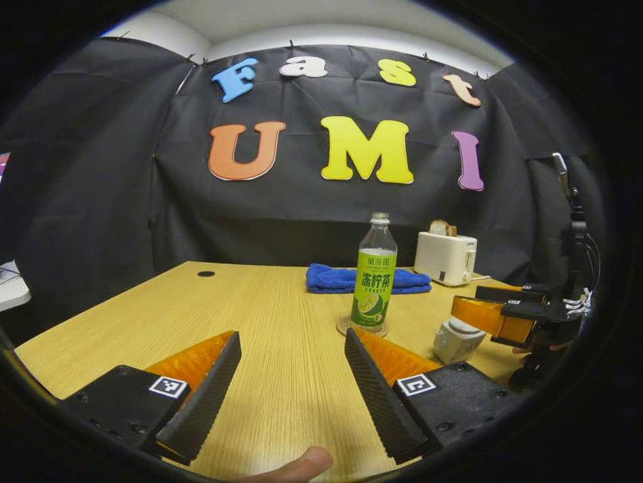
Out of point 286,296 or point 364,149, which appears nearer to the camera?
point 286,296

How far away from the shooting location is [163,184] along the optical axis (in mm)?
639

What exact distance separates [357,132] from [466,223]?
1.946 ft

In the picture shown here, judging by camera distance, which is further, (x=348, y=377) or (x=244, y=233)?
(x=244, y=233)

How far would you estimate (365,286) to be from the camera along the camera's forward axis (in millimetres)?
306

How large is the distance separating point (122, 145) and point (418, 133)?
115.1 cm

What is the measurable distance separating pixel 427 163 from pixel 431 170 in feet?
0.116

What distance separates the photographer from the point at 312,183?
0.697m

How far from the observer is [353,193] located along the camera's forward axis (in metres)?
0.707

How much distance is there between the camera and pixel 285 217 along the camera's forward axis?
0.694 meters

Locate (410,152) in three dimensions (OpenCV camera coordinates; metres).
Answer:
(0.352, -0.378, 0.705)

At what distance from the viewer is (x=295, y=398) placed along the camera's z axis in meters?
0.161

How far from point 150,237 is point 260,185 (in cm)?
49.0

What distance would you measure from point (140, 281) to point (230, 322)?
0.587 metres

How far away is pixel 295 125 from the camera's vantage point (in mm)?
688

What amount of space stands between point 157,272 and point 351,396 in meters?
0.831

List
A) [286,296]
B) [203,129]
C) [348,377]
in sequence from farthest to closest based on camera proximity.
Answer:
[203,129] → [286,296] → [348,377]

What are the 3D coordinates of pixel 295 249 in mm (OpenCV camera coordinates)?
(-86, 32, 716)

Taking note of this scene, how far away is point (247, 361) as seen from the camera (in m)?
0.214

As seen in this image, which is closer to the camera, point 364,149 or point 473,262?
point 473,262

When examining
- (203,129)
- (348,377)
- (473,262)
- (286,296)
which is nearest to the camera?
(348,377)

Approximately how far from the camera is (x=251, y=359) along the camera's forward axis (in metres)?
0.219

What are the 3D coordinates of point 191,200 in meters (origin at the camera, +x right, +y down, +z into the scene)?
(-0.466, -0.171, 0.659)
